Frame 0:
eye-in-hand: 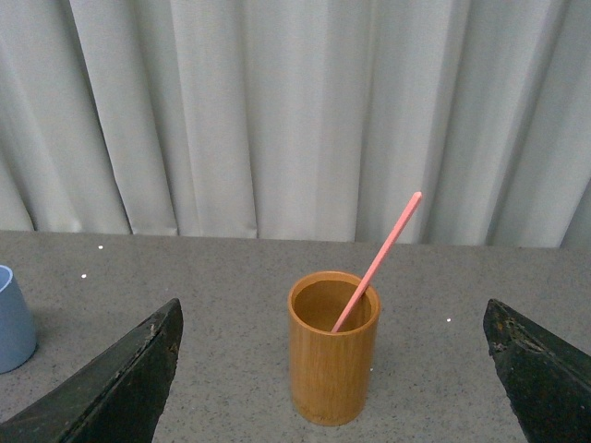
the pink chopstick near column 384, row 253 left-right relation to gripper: right
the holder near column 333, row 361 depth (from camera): 306 mm
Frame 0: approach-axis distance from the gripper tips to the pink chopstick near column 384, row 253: 192 mm
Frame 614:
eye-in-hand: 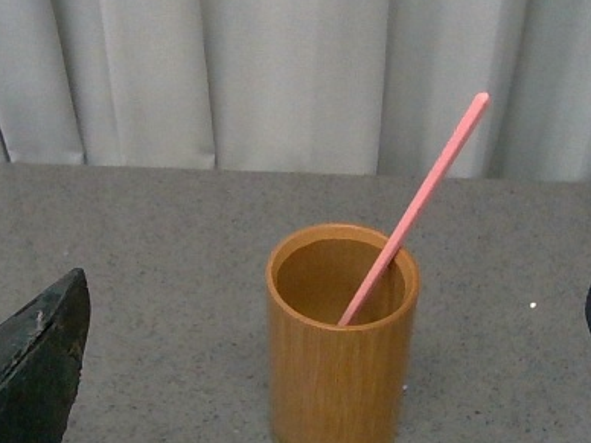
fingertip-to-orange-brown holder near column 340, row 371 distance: 223 mm
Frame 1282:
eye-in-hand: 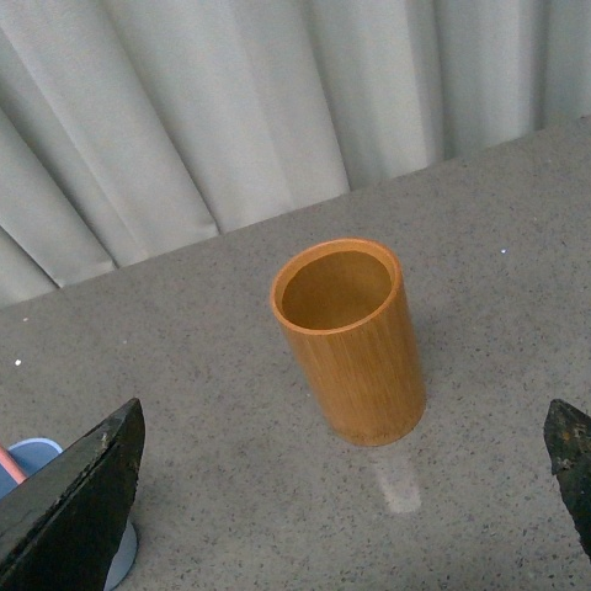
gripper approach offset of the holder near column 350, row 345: 157 mm
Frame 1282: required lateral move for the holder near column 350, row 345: right
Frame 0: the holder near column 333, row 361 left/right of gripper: right
